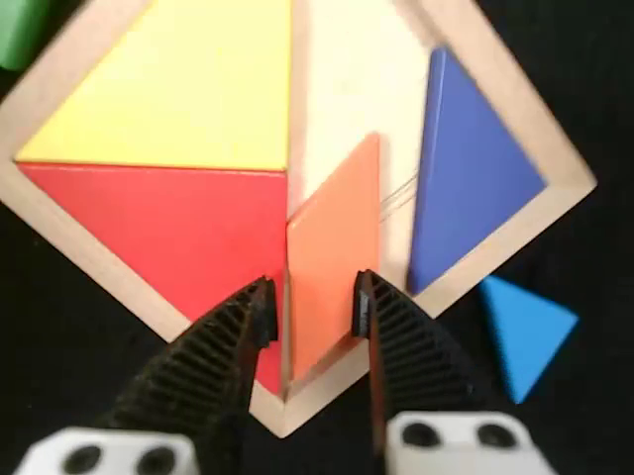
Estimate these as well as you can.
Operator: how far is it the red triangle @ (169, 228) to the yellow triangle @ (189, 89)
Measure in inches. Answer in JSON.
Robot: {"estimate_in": 1.5}
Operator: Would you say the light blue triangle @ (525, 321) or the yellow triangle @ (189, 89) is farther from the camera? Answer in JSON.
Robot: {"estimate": "light blue triangle"}
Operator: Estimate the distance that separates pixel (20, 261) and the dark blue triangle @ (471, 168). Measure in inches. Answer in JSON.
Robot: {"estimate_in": 5.2}
